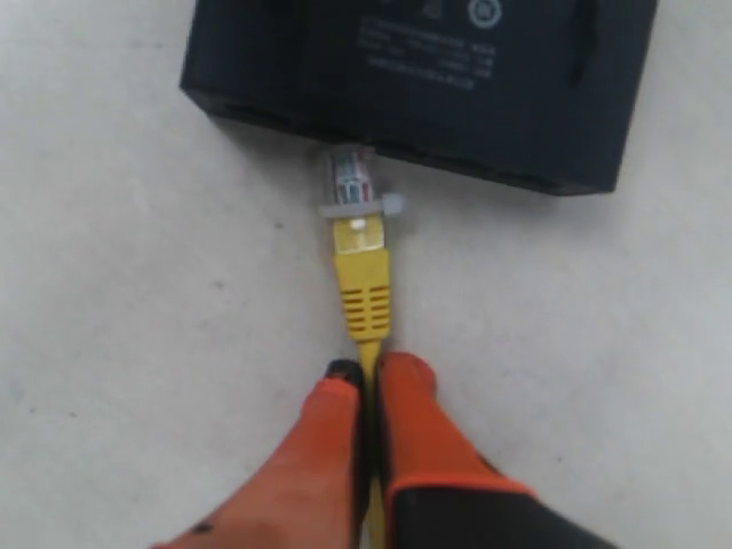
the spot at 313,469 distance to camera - 76 millimetres
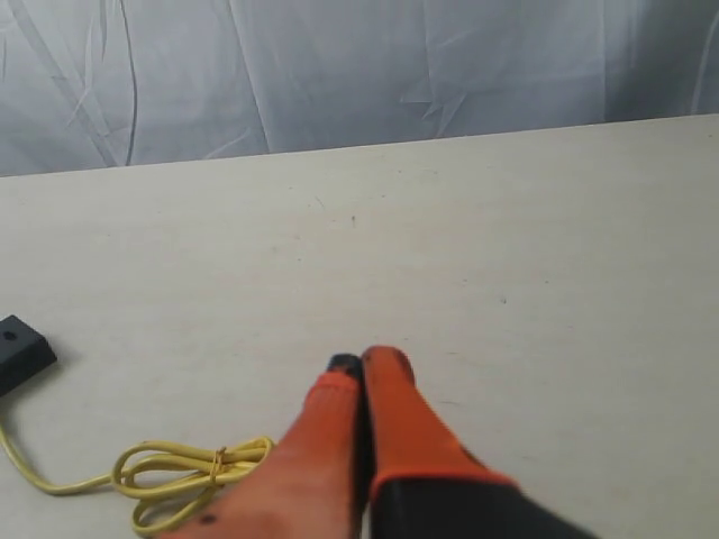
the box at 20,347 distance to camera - 395 millimetres
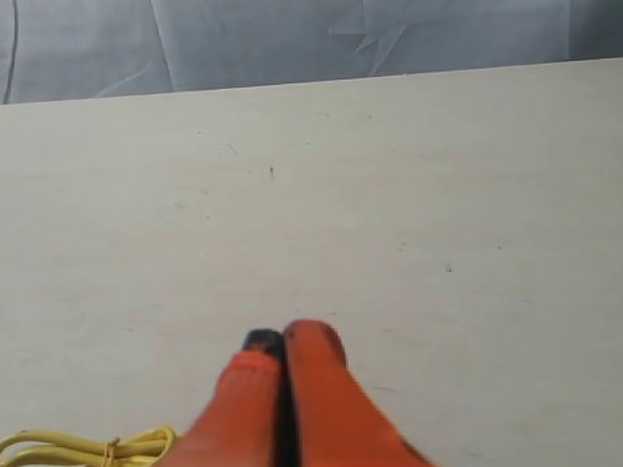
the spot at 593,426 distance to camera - 322 millimetres
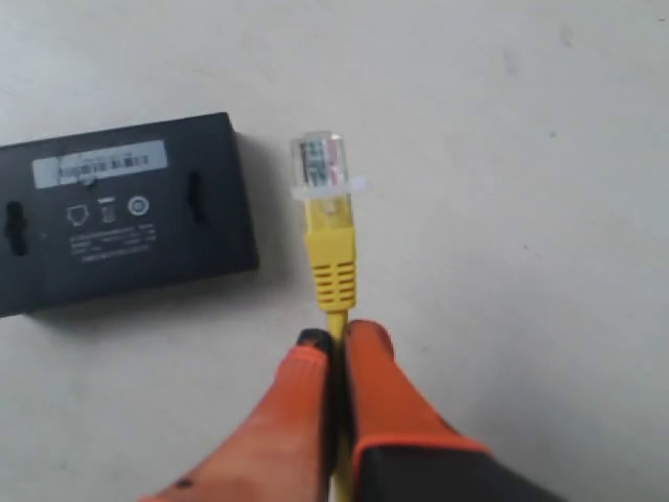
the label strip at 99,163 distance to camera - 159 millimetres
